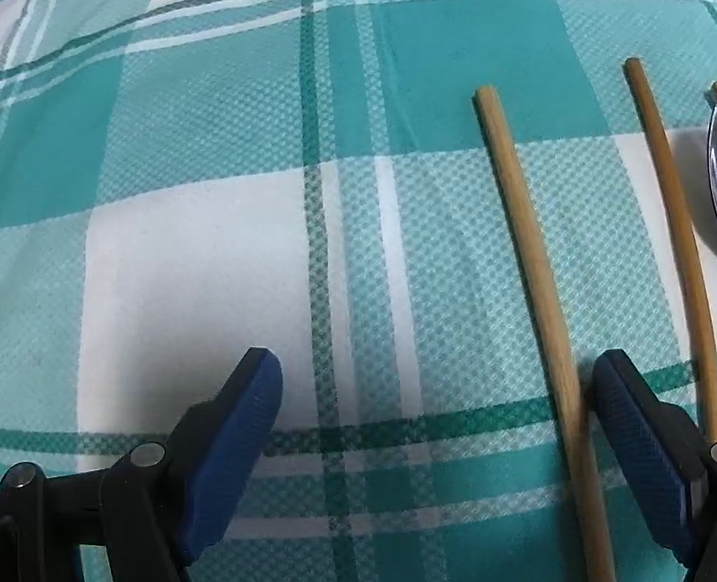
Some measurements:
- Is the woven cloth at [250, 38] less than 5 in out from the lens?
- no
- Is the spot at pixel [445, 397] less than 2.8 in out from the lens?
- no
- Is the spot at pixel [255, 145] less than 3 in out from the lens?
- no
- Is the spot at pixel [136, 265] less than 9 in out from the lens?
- yes
